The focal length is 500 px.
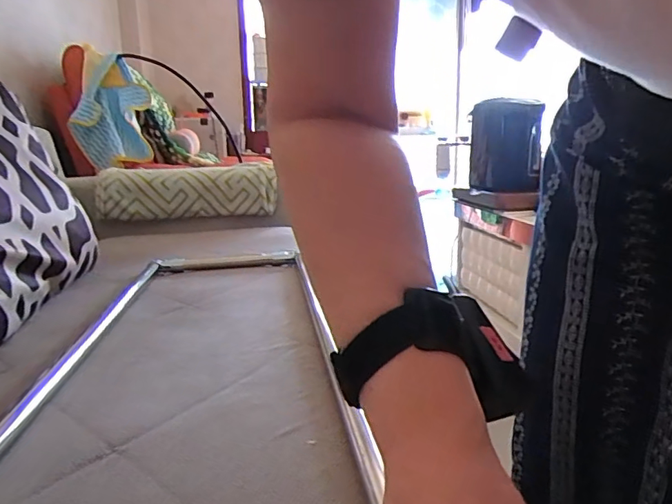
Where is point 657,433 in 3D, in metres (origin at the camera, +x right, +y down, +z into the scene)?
(0.282, 0.159, 0.438)

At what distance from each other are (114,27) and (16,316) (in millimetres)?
1458

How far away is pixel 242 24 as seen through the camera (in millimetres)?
2433

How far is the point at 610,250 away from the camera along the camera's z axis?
416 millimetres

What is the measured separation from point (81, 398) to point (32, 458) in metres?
0.103

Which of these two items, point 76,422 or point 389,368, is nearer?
point 389,368

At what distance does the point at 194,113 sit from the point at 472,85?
1429mm

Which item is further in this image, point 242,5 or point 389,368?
point 242,5

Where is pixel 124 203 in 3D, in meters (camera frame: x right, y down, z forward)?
(-0.574, -0.132, 1.357)

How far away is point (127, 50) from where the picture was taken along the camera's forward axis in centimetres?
186.6

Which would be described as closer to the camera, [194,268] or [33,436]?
[33,436]

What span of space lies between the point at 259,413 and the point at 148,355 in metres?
0.211

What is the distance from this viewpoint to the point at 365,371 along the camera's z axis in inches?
9.82

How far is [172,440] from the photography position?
1.465 ft

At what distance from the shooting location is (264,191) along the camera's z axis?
152.2cm

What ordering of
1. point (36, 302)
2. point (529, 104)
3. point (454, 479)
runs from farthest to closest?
point (529, 104) → point (36, 302) → point (454, 479)

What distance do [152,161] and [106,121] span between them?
19.3 centimetres

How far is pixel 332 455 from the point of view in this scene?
0.424m

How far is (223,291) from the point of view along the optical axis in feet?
3.042

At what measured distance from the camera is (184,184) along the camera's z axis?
1.428m

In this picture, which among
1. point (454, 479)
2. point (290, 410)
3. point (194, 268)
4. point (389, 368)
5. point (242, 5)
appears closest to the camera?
point (454, 479)

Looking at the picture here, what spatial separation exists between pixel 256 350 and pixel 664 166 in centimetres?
48.6

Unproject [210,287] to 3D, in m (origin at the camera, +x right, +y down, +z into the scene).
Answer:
(-0.240, 0.068, 0.954)
